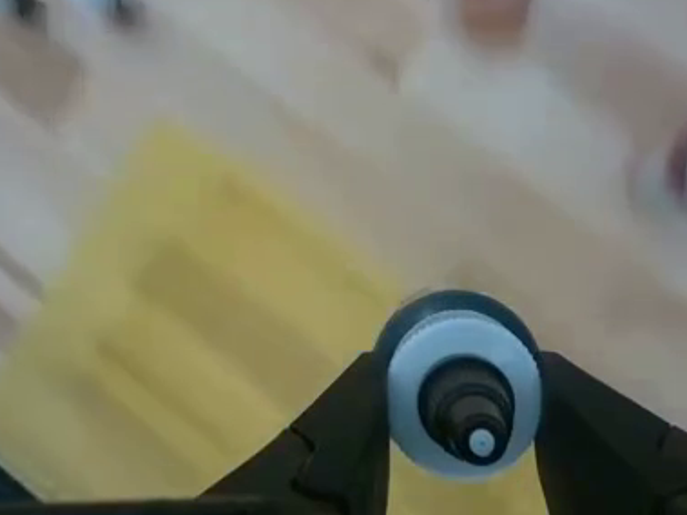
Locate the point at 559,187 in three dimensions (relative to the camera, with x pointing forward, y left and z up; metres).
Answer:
(0.281, -0.106, 0.034)

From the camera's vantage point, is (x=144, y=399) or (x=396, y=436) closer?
(x=396, y=436)

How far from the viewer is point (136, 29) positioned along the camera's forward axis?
1.088 feet

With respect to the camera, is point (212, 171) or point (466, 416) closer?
point (466, 416)

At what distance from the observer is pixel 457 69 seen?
0.946 ft

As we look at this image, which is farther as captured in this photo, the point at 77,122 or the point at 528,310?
the point at 77,122

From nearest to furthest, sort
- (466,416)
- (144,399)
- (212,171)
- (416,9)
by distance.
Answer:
(466,416) < (416,9) < (212,171) < (144,399)

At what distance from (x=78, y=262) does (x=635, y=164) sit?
306mm

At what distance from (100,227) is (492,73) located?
0.231 meters

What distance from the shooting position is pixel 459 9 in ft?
0.937

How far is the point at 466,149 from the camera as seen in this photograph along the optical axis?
29.1 centimetres

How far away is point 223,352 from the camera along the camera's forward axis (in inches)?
13.20

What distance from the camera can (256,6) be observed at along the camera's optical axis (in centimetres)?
31.3

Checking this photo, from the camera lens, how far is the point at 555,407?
85 millimetres

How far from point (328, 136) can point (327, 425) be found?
24.8 cm

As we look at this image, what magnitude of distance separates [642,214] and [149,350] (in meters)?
0.275

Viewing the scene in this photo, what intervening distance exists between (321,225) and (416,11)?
0.117m

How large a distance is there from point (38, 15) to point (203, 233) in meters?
0.153

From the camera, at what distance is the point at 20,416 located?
0.374 metres

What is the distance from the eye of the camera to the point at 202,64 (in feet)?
1.061

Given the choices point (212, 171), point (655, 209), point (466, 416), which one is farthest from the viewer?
point (212, 171)

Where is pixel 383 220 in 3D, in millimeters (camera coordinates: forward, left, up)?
(306, -21, 19)

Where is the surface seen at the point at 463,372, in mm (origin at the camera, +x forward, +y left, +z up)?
(91, -19, -18)
